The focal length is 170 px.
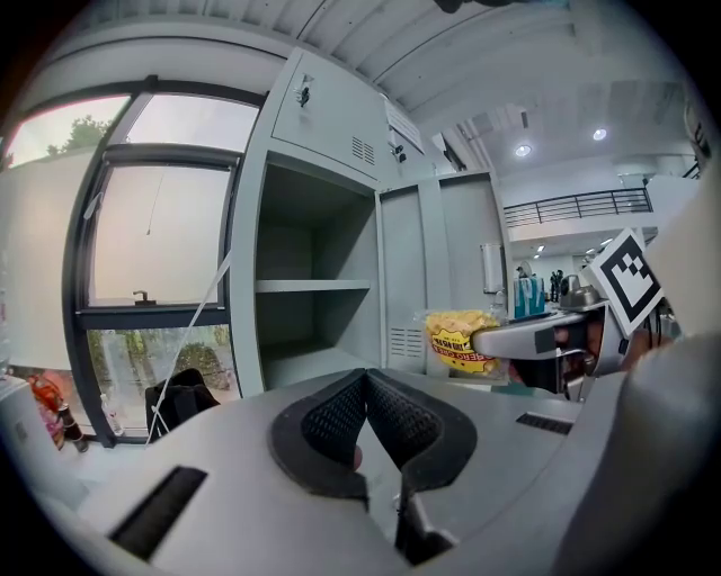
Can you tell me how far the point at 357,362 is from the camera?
0.427 metres

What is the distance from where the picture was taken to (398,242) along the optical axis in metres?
0.350

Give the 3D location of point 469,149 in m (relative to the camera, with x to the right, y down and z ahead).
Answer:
(3.037, -3.945, 3.549)

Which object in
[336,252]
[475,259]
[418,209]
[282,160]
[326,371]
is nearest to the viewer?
[282,160]

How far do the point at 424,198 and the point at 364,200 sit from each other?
164 millimetres

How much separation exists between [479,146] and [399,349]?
20.166 feet

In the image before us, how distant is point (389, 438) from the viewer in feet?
0.241

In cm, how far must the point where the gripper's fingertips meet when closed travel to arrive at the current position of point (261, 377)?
19.0

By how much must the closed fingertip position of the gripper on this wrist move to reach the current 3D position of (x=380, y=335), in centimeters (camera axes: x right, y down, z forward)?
(3.3, 5.7, 26.5)

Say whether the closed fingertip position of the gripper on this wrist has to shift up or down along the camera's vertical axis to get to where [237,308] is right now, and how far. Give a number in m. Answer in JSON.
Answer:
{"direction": "up", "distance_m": 0.026}

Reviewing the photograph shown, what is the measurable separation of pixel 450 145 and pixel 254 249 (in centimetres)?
556.7

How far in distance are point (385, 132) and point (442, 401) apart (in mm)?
622

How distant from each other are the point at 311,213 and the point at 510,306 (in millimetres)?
548

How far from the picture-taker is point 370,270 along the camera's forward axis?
40.9cm

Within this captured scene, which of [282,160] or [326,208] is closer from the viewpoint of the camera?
[282,160]

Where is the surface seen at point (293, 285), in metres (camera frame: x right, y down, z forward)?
(-0.121, -0.004, 0.288)

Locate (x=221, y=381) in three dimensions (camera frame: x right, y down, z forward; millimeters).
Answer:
(-903, 609, 822)

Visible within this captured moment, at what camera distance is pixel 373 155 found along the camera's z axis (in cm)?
36.1

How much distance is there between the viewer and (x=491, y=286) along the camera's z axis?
0.853ft

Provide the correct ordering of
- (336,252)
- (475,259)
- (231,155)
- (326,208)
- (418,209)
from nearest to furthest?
1. (475,259)
2. (418,209)
3. (326,208)
4. (336,252)
5. (231,155)

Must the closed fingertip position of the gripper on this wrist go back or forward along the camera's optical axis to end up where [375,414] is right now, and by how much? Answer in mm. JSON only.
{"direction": "back", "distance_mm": 24}

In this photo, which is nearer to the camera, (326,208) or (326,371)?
(326,371)

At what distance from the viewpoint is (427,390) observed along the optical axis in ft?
0.232

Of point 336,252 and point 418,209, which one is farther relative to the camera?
point 336,252

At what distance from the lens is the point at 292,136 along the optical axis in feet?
0.754

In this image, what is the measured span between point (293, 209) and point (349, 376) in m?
0.492

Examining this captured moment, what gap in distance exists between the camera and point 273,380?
312 mm
